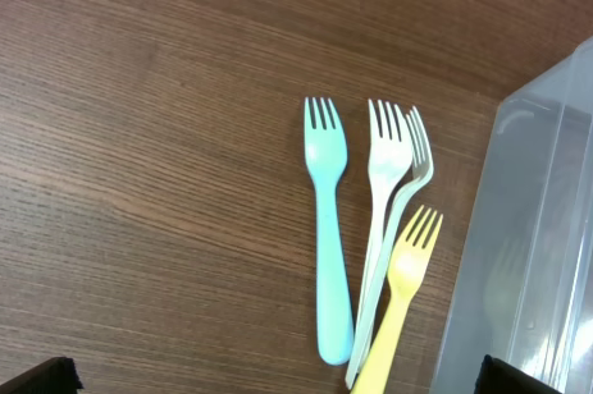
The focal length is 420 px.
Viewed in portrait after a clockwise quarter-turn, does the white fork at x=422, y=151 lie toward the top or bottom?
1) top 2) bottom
2) bottom
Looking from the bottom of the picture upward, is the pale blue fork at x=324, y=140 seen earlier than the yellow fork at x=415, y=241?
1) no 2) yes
1) no
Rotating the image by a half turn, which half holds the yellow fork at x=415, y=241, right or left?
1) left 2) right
1) left
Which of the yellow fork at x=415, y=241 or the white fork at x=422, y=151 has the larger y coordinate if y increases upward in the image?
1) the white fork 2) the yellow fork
1) the white fork
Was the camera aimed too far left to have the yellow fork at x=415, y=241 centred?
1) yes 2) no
1) yes
